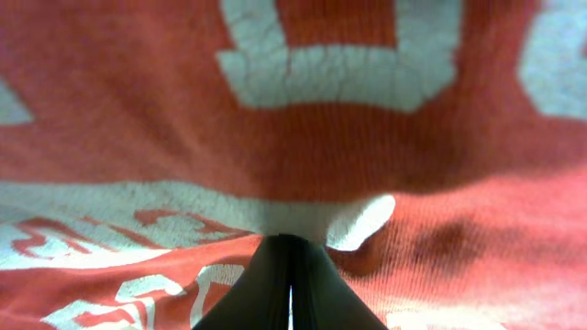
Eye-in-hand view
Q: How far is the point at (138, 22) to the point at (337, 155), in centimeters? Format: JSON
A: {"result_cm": 5.2}
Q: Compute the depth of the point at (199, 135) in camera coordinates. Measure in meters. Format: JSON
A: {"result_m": 0.073}
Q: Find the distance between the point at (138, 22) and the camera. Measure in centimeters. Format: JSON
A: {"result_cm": 6.0}
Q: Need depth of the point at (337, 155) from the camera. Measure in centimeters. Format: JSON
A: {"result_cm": 7.3}
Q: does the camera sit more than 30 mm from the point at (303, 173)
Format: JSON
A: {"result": true}
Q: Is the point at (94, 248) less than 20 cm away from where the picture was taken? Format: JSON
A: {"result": true}
